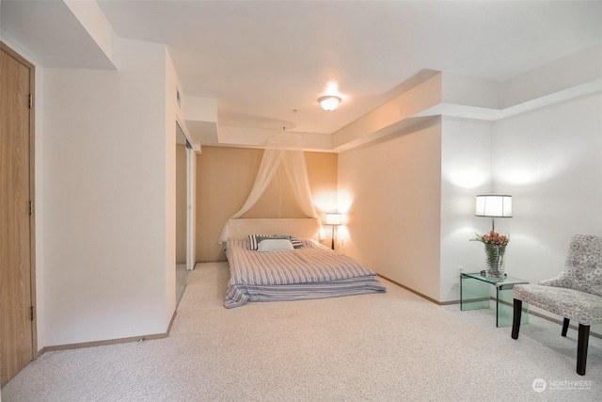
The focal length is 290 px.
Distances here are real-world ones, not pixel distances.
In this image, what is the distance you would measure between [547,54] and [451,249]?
6.79 feet

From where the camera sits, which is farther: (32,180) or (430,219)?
(430,219)

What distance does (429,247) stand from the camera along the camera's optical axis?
3.44 m

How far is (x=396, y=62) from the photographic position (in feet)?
8.91

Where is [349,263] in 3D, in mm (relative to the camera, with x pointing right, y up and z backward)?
(664, -851, -3910)

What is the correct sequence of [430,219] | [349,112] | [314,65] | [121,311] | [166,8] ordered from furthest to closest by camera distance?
[349,112]
[430,219]
[314,65]
[121,311]
[166,8]

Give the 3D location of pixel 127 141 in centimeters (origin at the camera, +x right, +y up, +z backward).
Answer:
(-143, 49, -235)

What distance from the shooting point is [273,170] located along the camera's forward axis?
16.5ft

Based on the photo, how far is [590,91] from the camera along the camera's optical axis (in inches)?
101

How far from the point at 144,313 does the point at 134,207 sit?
89 cm

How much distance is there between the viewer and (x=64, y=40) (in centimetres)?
186

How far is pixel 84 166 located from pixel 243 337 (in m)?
1.92

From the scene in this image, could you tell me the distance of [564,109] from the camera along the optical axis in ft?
9.13

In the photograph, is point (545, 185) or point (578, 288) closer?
point (578, 288)

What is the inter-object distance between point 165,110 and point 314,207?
12.0 feet

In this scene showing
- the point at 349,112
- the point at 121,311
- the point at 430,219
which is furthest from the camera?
the point at 349,112

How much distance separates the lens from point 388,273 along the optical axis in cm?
426

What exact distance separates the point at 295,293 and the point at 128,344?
1774 millimetres

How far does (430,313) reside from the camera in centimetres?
303

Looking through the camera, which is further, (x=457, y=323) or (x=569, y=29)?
(x=457, y=323)

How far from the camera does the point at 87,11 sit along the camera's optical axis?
1777mm

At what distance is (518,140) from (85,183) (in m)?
4.29

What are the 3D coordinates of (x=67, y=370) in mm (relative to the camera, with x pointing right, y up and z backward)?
(-1621, -1174, -1979)
